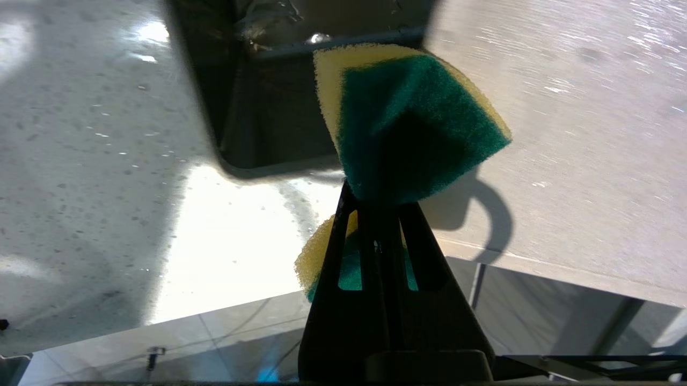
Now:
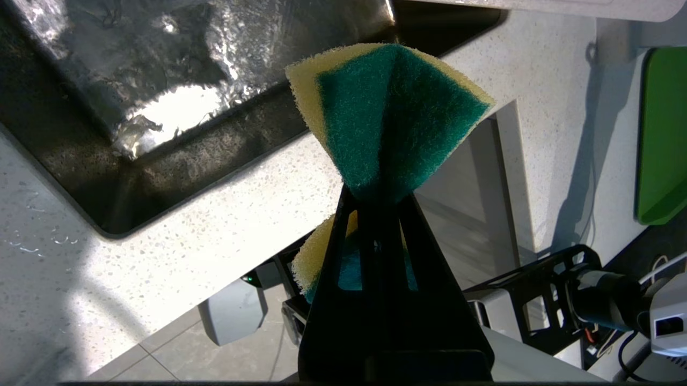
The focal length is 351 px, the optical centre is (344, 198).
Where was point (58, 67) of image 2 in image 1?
out of view
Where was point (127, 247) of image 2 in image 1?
[247, 195]
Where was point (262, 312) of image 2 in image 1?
hidden
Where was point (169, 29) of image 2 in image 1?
out of view
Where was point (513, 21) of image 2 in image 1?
out of view
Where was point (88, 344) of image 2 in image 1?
[146, 296]
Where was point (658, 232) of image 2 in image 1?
out of view
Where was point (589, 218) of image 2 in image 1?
out of view
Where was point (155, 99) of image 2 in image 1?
out of view
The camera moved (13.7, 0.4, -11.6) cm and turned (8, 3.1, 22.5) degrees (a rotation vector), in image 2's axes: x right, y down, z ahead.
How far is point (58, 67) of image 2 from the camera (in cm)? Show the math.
In image 1: out of view, so can't triangulate
Estimated depth ≈ 41.2 cm
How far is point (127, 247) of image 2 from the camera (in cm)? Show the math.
In image 1: (247, 195)
Lens distortion: small
Corrected for the turn = (247, 195) rotated by (-8, -3.1, -22.5) degrees = (241, 286)
Disparity in x = 241 - 127 = 114 px
Pixels from centre = 241 - 344 = -103 px
Depth = (focal length · move right - pixels from centre · move ahead) / disparity = (351 · 13.7 - (-103) · (-11.6)) / 114 = (4808.7 - 1194.8) / 114 = 3613.9 / 114 = 31.7 cm
